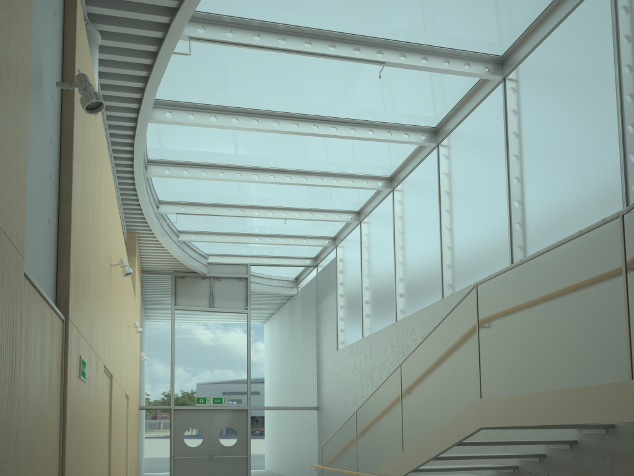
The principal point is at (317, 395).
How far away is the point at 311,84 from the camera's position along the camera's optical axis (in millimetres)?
7002

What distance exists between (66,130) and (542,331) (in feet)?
11.1

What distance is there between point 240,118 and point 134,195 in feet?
8.44

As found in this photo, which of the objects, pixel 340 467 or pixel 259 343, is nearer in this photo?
pixel 340 467

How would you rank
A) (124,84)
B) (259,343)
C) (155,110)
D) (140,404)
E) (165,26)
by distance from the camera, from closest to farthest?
(165,26)
(124,84)
(155,110)
(140,404)
(259,343)

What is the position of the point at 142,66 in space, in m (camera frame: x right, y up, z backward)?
(-1.91, 3.59, -5.75)

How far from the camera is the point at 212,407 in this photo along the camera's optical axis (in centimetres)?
1380

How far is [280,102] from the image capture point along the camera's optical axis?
735 cm

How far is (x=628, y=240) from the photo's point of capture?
311 cm

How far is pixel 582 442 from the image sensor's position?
214 inches

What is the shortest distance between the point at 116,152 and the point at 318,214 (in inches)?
193

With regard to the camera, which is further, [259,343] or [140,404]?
[259,343]

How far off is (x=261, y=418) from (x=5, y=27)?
12540mm

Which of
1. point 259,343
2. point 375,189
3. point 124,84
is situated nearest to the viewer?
point 124,84

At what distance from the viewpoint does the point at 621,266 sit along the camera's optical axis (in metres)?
3.15

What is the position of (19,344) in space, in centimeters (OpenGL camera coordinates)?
(-113, 19, -199)

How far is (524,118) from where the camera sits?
6428 millimetres

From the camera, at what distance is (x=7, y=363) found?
1.84m

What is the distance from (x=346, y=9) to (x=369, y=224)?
5545mm

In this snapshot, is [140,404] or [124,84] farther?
[140,404]

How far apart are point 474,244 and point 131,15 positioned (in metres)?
4.89

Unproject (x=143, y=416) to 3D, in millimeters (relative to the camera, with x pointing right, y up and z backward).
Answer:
(-4398, -536, -13321)

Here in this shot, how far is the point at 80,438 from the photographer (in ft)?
11.7
